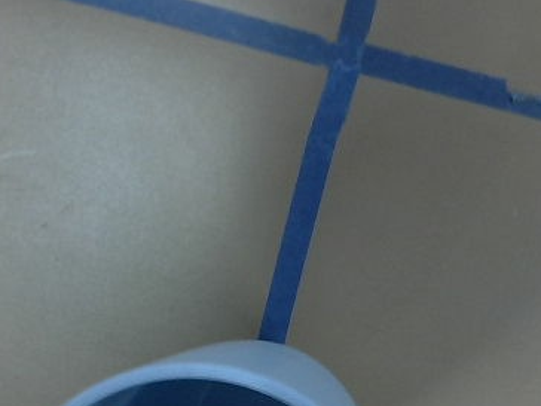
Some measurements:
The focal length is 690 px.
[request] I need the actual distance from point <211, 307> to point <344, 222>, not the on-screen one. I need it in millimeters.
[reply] roughly 58mm
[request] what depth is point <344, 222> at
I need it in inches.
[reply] Close to 9.5in.
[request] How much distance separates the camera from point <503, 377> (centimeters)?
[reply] Point <503, 377> sits about 24.1cm away.
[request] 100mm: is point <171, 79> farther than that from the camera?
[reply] yes
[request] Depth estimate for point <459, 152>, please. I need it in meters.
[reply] Around 0.234m.
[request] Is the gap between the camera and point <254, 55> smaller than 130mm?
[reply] no
